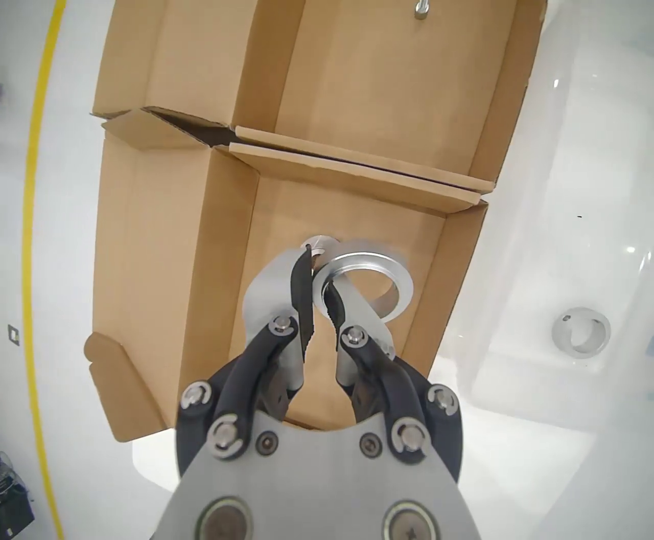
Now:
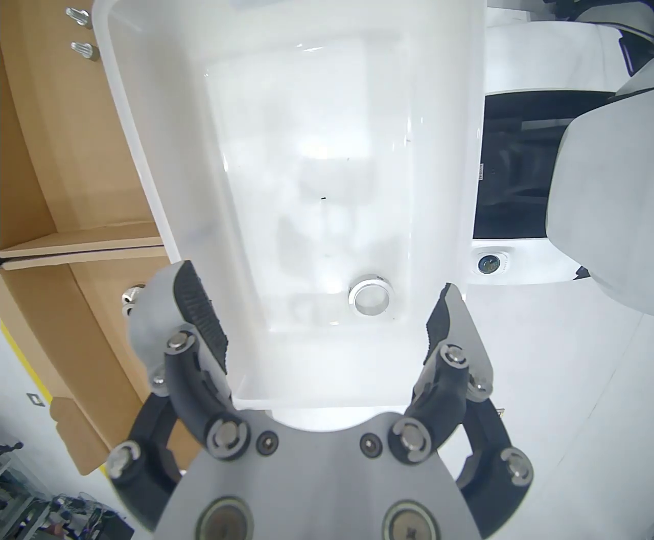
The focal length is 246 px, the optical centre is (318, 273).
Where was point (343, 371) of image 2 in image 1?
[501, 415]
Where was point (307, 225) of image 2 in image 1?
[552, 237]
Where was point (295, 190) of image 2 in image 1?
[556, 200]
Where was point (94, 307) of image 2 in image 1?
[254, 241]
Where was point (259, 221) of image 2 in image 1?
[507, 215]
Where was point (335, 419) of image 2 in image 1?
hidden
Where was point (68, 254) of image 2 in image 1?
[339, 159]
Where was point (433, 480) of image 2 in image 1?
on the gripper
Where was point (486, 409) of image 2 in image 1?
on the gripper
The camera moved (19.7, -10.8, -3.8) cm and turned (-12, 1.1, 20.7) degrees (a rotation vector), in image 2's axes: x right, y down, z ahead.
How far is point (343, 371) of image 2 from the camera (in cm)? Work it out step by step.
In image 1: (501, 415)
Lens distortion: too large to triangulate
Depth by eye ≈ 31.9 cm
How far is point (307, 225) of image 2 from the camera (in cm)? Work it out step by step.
In image 1: (552, 237)
Lens distortion: too large to triangulate
Depth by eye ≈ 24.6 cm
